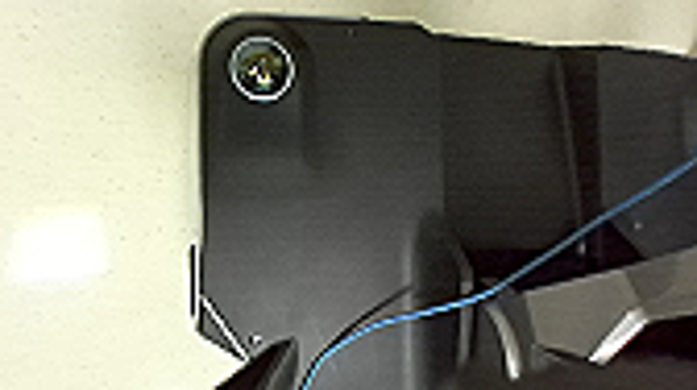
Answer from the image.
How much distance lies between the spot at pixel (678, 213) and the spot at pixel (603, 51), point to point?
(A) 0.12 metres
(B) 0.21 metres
(B) 0.21 metres

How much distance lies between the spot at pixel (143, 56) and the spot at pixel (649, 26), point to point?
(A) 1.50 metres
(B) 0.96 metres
(B) 0.96 metres

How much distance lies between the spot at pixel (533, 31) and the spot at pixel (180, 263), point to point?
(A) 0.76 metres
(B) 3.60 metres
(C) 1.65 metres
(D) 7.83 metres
(A) 0.76 metres

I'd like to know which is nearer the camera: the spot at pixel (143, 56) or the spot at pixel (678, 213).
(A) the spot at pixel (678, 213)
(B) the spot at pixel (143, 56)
(A) the spot at pixel (678, 213)

